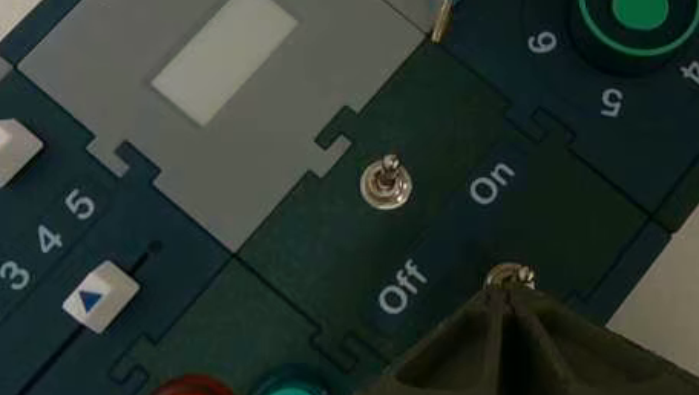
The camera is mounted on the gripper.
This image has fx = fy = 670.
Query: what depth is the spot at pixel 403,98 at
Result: approximately 23.0 centimetres
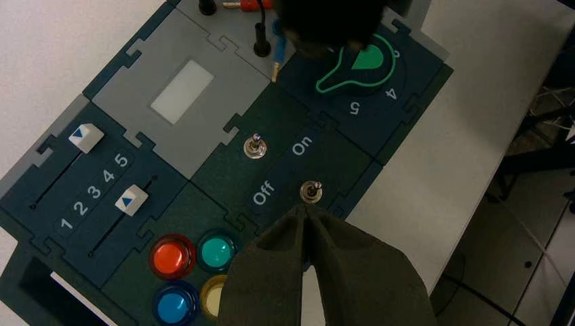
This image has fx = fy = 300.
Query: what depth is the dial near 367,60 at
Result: approximately 21.3 centimetres
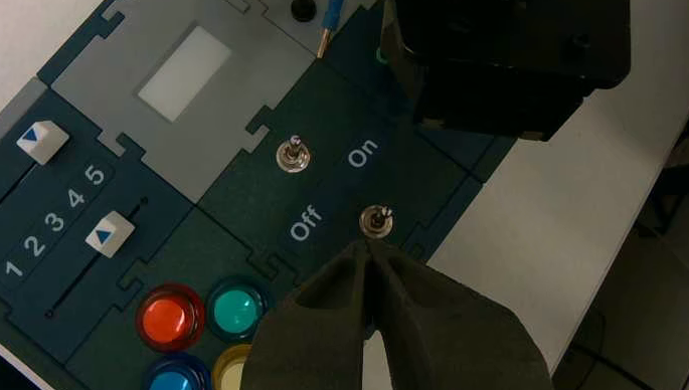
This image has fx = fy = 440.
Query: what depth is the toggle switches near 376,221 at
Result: approximately 22.1 centimetres
